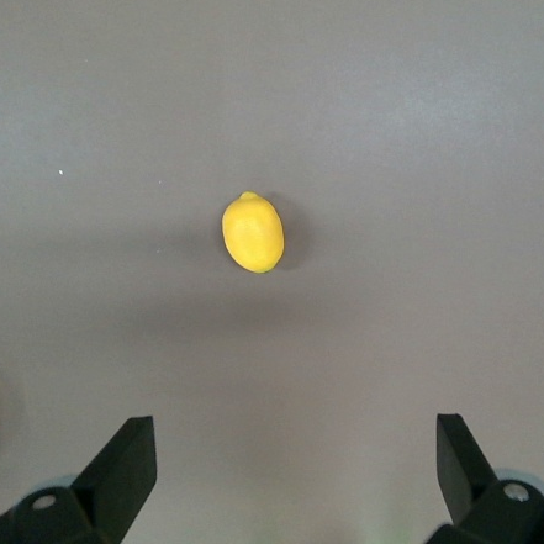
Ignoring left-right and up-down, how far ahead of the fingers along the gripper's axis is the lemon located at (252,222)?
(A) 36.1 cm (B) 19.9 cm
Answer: (A)
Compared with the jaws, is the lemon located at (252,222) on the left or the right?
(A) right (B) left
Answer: (B)
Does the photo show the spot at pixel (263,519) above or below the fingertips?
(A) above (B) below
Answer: (B)
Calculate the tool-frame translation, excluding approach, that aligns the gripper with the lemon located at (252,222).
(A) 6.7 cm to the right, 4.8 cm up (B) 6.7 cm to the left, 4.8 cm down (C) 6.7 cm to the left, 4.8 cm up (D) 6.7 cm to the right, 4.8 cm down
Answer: (C)
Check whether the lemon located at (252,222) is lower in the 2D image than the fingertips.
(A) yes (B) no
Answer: (B)
